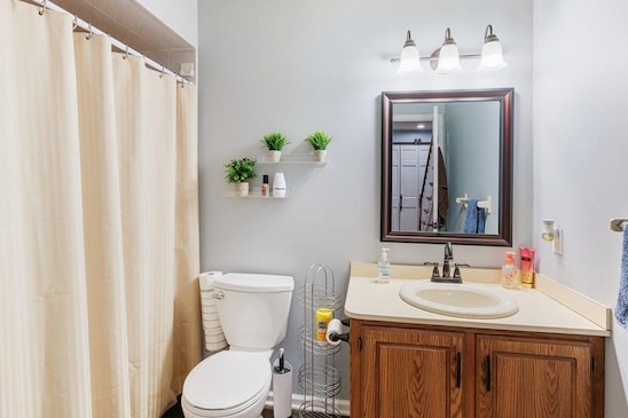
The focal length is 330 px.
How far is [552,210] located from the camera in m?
1.58

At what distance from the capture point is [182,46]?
6.56 ft

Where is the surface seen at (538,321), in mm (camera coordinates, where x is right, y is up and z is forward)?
(873, -437, 1296)

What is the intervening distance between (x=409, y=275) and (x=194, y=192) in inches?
53.2

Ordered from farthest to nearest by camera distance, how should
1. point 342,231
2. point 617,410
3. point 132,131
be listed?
1. point 342,231
2. point 132,131
3. point 617,410

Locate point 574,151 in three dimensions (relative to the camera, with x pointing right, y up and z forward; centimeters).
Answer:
(111, 24, 141)

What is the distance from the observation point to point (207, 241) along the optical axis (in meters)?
2.08

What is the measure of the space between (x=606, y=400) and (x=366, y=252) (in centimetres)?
113

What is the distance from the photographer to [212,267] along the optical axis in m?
2.09

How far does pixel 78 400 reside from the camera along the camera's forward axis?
1.20 m

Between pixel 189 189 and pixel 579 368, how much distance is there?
79.3 inches

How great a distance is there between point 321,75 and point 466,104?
2.73ft

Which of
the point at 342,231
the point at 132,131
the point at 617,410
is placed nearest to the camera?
the point at 617,410

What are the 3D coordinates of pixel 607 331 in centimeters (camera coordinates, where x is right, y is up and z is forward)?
(107, -45, 122)

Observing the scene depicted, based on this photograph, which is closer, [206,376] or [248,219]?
[206,376]

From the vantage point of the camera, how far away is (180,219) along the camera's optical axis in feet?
6.45

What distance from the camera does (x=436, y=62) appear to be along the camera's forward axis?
5.82 ft

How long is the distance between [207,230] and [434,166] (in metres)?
1.41

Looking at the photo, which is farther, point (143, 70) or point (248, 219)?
point (248, 219)

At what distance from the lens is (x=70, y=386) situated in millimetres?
1183

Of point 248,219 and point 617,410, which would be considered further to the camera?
point 248,219

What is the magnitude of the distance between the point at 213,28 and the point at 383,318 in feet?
6.36

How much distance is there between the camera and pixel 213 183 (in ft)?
6.80
